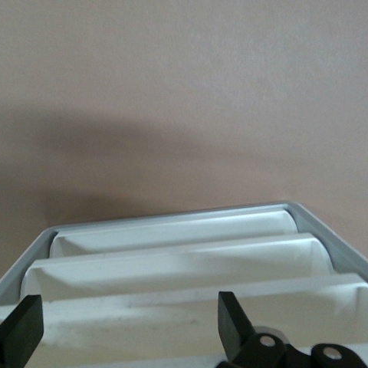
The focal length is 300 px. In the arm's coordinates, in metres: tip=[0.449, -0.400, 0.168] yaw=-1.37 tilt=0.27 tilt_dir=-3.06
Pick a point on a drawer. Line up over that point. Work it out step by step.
Drawer: pixel (194, 323)
Where the gripper would land: (145, 189)
Gap right in the image: about 0.037 m
Gap up in the image: about -0.033 m
Image right, in the arm's axes = (cos(yaw), sin(yaw)) = (cos(-1.37), sin(-1.37)) = (0.199, -0.980)
Image up, in the arm's axes = (-sin(yaw), cos(yaw)) = (0.980, 0.199)
Move = gap right * image right + gap up * image up = 0.037 * (0.199, -0.980) + (-0.033) * (0.980, 0.199) = (-0.025, -0.043) m
Goal = tip + move = (0.449, -0.400) + (-0.025, -0.043) = (0.424, -0.443) m
Distance to move = sqrt((-0.025)^2 + (-0.043)^2) = 0.050 m
Lined up before moving (within 0.02 m)? 0.050 >= 0.02, so no
